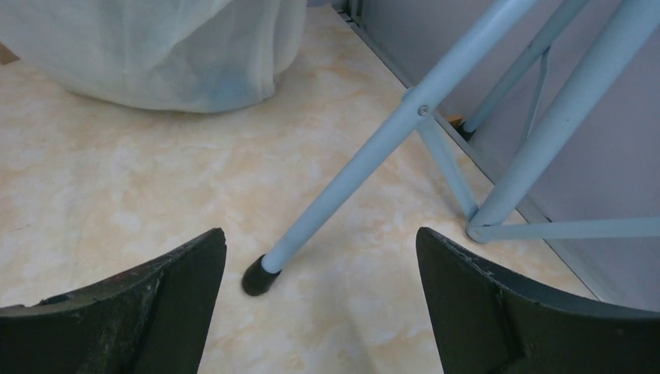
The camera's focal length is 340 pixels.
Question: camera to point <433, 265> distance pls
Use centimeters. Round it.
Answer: 13 cm

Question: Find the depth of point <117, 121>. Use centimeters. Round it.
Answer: 32 cm

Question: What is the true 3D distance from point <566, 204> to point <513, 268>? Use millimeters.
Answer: 104 mm

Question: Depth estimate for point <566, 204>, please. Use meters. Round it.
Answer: 0.30 m

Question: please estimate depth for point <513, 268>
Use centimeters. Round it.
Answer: 25 cm

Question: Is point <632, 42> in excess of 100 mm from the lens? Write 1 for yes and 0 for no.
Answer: 1

